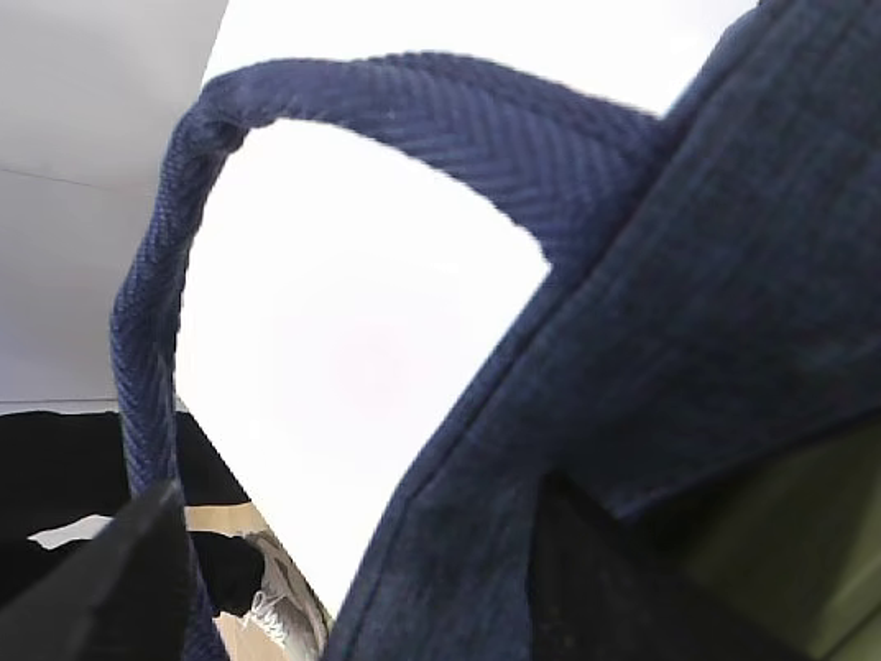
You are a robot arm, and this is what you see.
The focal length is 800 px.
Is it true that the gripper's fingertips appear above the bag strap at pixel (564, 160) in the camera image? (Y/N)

N.

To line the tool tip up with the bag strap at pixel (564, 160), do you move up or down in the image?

Up.

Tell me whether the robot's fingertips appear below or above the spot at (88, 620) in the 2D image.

Above.

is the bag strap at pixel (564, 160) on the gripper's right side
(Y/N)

Y.

